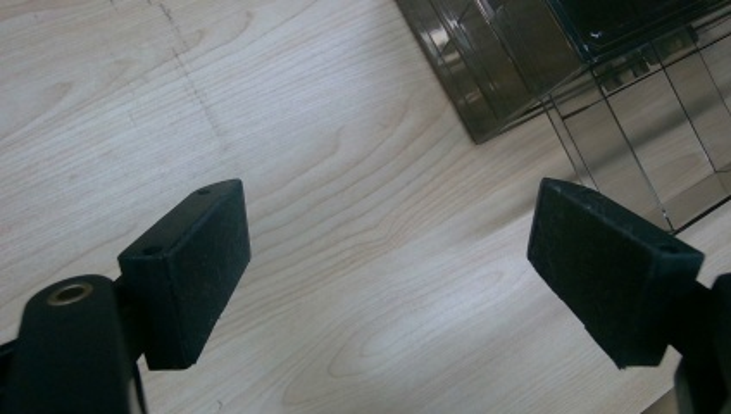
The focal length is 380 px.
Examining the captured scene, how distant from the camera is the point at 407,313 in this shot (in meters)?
0.234

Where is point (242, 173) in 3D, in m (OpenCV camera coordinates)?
(-0.076, -0.021, 0.231)

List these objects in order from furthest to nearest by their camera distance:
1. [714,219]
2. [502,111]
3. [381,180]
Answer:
1. [714,219]
2. [381,180]
3. [502,111]

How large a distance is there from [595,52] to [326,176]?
15.5cm

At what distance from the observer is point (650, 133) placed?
283mm

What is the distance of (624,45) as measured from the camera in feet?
0.563

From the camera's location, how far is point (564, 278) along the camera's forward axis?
93 mm

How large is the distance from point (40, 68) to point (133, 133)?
6.7 cm

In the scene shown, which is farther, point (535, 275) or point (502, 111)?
point (535, 275)

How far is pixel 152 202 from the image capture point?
0.220m

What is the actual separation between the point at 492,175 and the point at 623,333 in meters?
0.192

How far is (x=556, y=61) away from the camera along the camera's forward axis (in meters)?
0.172

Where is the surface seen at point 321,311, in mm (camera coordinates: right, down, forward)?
(-27, 63, 226)

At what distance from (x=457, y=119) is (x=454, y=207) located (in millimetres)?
62

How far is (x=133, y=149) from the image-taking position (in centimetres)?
22.3

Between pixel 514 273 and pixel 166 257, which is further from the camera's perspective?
pixel 514 273

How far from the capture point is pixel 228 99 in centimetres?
23.7
